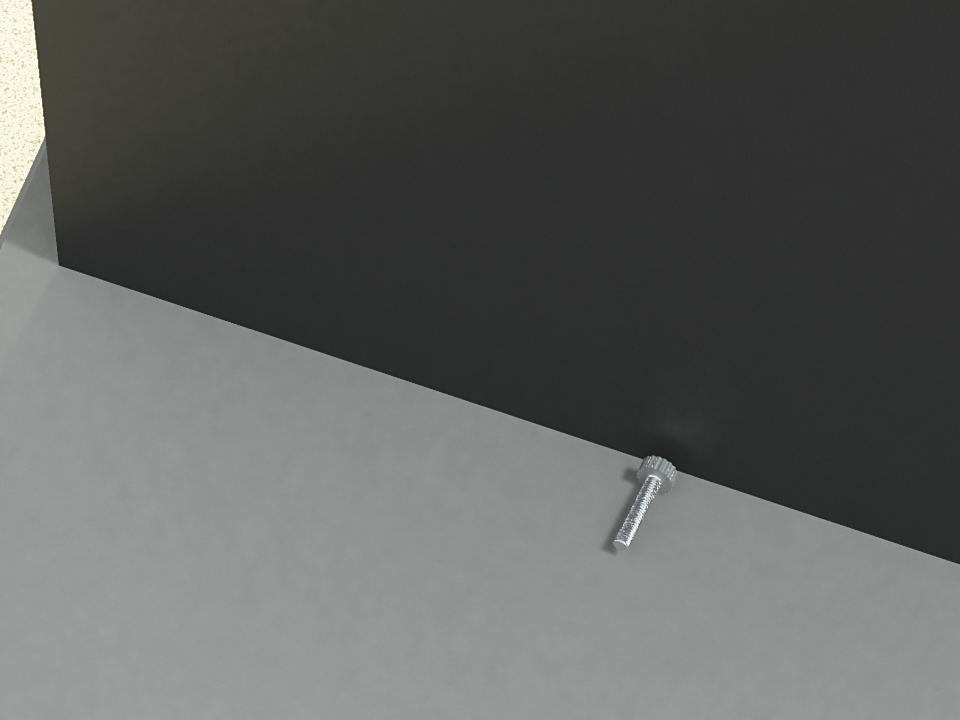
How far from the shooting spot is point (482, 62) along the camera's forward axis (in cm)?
67.2

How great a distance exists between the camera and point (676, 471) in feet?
2.404

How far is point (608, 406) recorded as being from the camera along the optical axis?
732mm

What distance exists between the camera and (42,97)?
2.385 ft

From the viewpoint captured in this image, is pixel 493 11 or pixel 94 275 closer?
pixel 493 11

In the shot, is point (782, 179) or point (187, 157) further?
point (187, 157)

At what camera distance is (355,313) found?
74.0 cm

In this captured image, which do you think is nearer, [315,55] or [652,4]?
[652,4]

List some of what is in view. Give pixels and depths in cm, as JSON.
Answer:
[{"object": "bolt", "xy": [652, 482], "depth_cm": 73.1}]

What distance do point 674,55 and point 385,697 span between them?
0.434ft

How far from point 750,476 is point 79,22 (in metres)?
0.147

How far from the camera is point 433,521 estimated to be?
2.398ft

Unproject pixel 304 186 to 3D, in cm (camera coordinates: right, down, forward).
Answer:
(-3.2, -3.1, 71.7)

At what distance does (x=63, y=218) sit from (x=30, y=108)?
34.00 inches

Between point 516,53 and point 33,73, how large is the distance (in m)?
0.973

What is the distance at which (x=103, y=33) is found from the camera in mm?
706

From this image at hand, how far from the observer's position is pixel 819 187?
66.3 cm

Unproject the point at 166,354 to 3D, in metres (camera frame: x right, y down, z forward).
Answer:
(-0.059, -0.001, 0.753)
